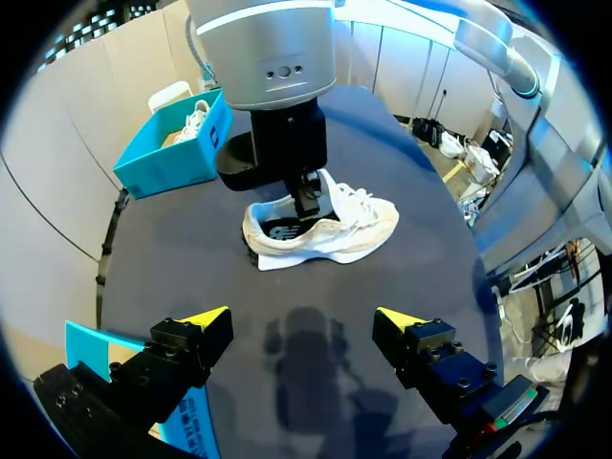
which nearer the surface at [353, 232] vs the surface at [154, 219] - The surface at [353, 232]
which nearer the surface at [433, 223] vs the surface at [392, 87] - The surface at [433, 223]
which nearer the surface at [237, 126] vs the surface at [336, 302] - The surface at [336, 302]
the surface at [256, 134] depth estimate - 15.6 centimeters
direct distance the surface at [392, 87]–the surface at [256, 134] - 236.4 centimeters
